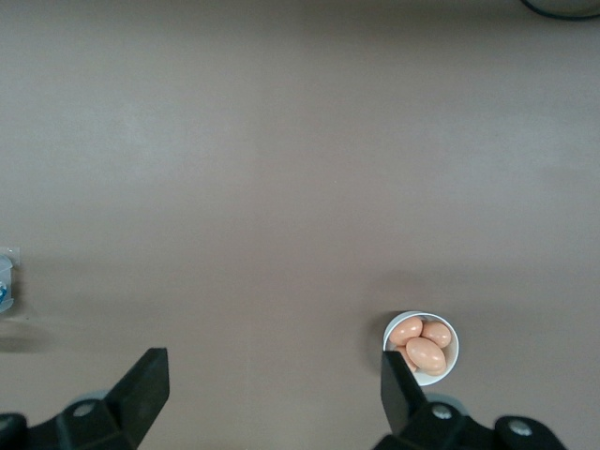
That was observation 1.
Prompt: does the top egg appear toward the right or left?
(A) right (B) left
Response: (A)

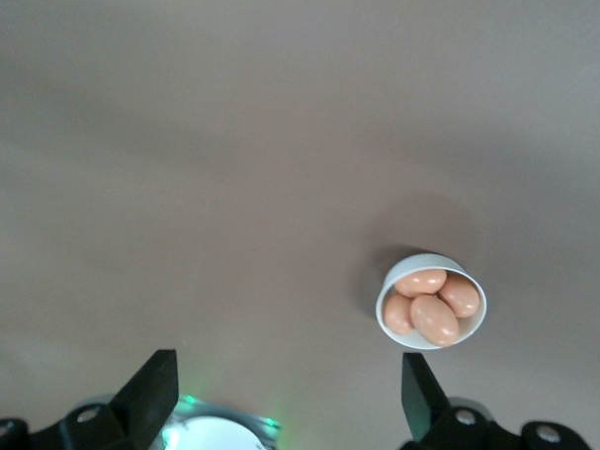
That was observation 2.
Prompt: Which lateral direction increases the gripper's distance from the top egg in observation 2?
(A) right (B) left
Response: (B)

